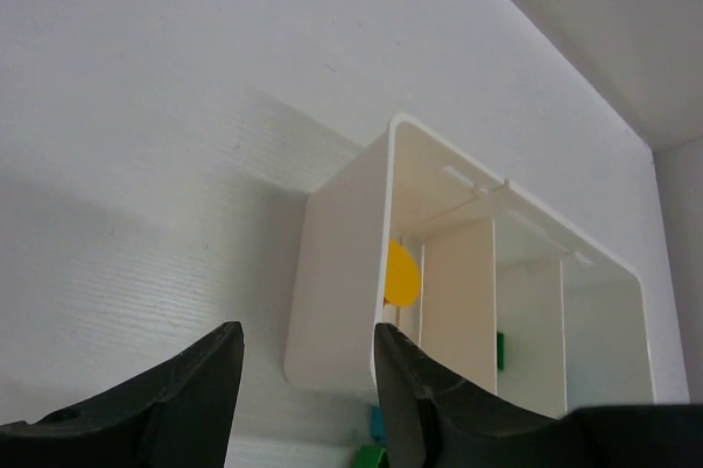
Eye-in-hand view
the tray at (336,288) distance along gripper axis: 59 mm
